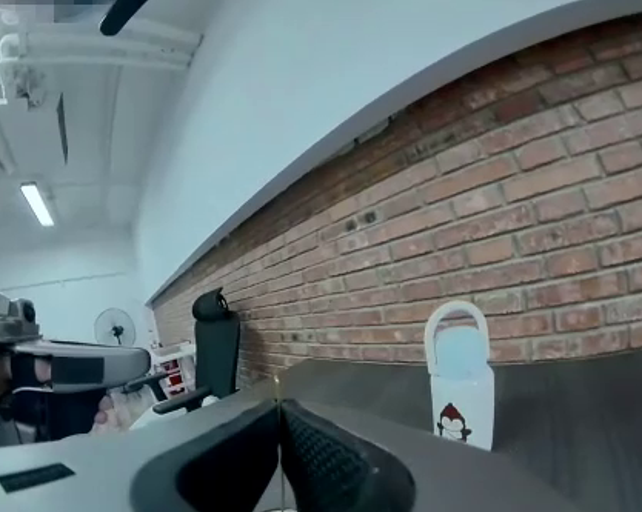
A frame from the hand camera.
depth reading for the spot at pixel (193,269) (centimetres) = 175.6
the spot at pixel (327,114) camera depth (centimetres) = 59.8
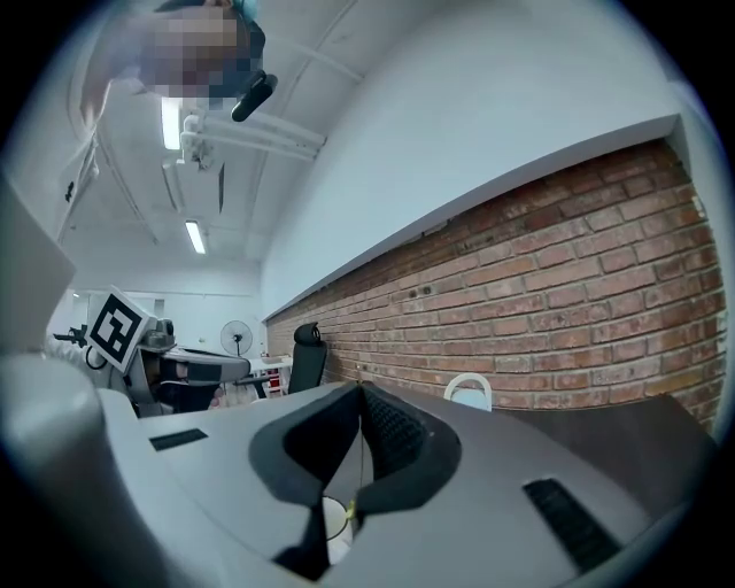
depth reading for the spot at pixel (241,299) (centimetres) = 375.3
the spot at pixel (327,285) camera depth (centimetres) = 137.3
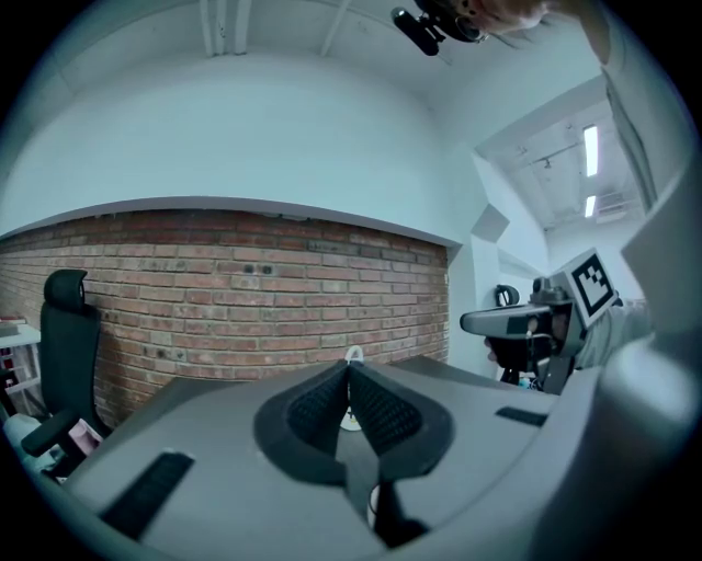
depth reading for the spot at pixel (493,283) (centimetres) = 93.5
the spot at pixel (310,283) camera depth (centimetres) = 67.9
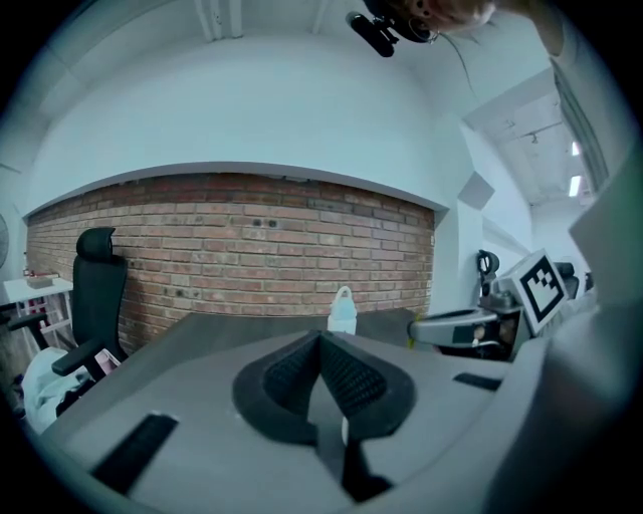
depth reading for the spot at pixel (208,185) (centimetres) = 60.0
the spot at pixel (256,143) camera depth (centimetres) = 52.3
